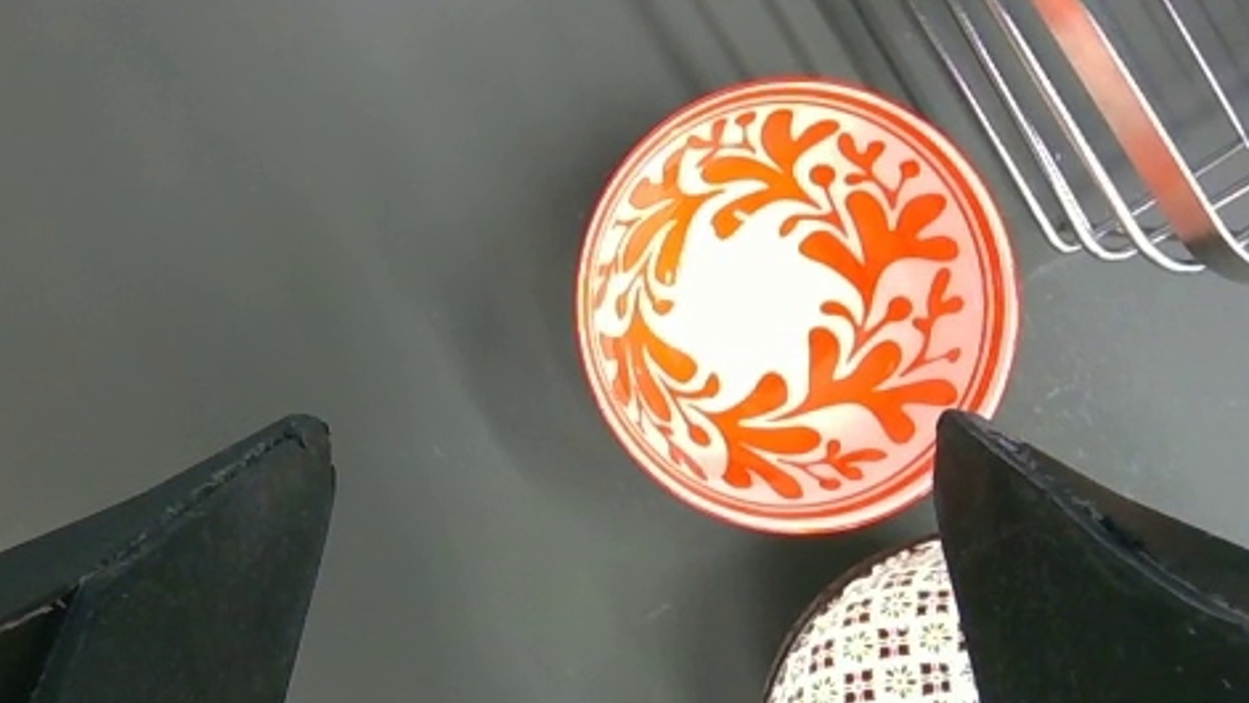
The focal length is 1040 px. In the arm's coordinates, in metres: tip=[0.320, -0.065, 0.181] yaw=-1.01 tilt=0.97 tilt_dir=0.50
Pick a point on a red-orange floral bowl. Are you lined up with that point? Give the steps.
Red-orange floral bowl: at (799, 290)
Going straight down, the gripper lands at: (586, 424)
Gap right in the image ≈ 0.062 m
Gap up in the image ≈ 0.040 m
Image right, in the arm's axes = (cos(yaw), sin(yaw)) = (cos(-1.01), sin(-1.01)) = (0.532, -0.847)
Image up, in the arm's axes = (-sin(yaw), cos(yaw)) = (0.847, 0.532)
Move = gap right × image right + gap up × image up = 0.062 × (0.532, -0.847) + 0.040 × (0.847, 0.532) = (0.067, -0.031) m
Target = tip + move = (0.320, -0.065) + (0.067, -0.031) = (0.387, -0.096) m
Length of the move = √(0.067² + (-0.031)²) = 0.074 m
Lined up (within 0.02 m)? 0.074 ≥ 0.02, so no
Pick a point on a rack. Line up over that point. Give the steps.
Rack: at (1194, 80)
Going straight down, the gripper lands at: (586, 424)
Gap right in the image ≈ 0.199 m
Gap up in the image ≈ 0.111 m
Image right, in the arm's axes = (cos(yaw), sin(yaw)) = (cos(-1.01), sin(-1.01)) = (0.532, -0.847)
Image up, in the arm's axes = (-sin(yaw), cos(yaw)) = (0.847, 0.532)
Move = gap right × image right + gap up × image up = 0.199 × (0.532, -0.847) + 0.111 × (0.847, 0.532) = (0.200, -0.110) m
Target = tip + move = (0.320, -0.065) + (0.200, -0.110) = (0.520, -0.175) m
Length of the move = √(0.200² + (-0.110)²) = 0.228 m
Lined up to begin with (within 0.02 m)? 0.228 ≥ 0.02, so no
